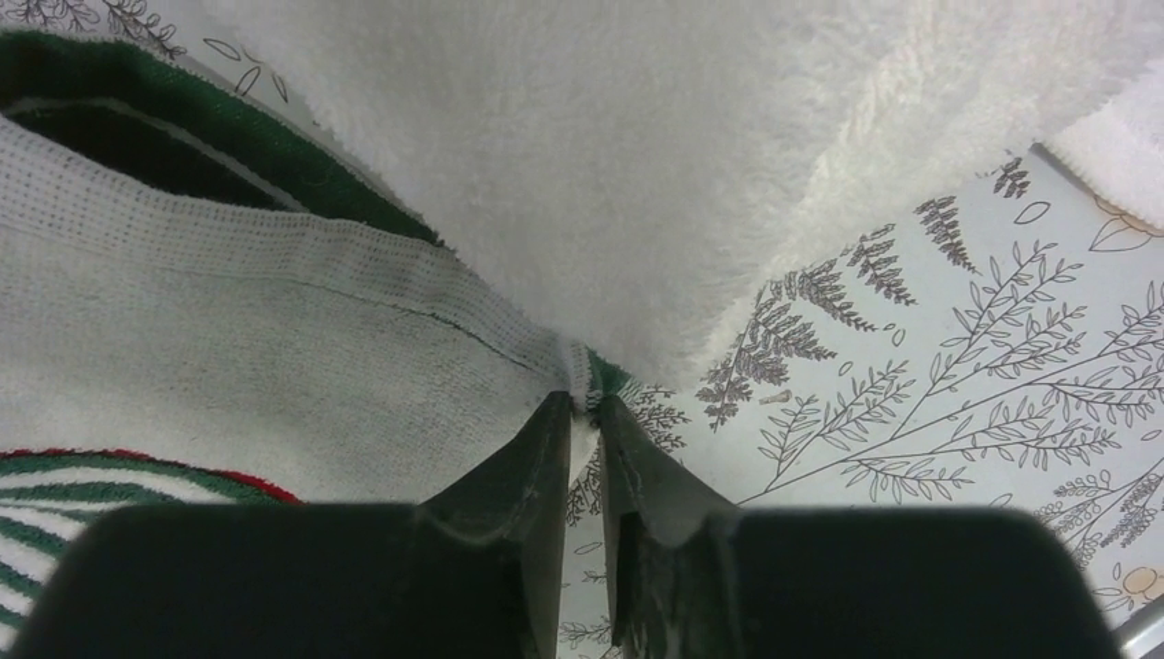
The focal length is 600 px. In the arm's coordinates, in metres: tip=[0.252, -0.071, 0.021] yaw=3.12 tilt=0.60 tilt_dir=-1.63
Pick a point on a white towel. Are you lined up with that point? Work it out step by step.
White towel: at (1109, 147)
Spot straight below the gripper: (583, 394)
Error right in the image ≈ 0.131 m
Error up in the image ≈ 0.063 m
Image right, in the arm's axes = (cos(yaw), sin(yaw)) = (cos(3.12), sin(3.12)) = (-1.000, 0.022)
Image up, in the arm's axes = (-sin(yaw), cos(yaw)) = (-0.022, -1.000)
Move = error right × image right + error up × image up = 0.131 × (-1.000, 0.022) + 0.063 × (-0.022, -1.000) = (-0.132, -0.060) m
New position = tip + move = (0.252, -0.071) + (-0.132, -0.060) = (0.120, -0.131) m
Length of the move = √((-0.132)² + (-0.060)²) = 0.145 m
Lined up (within 0.02 m)? 0.145 ≥ 0.02, so no
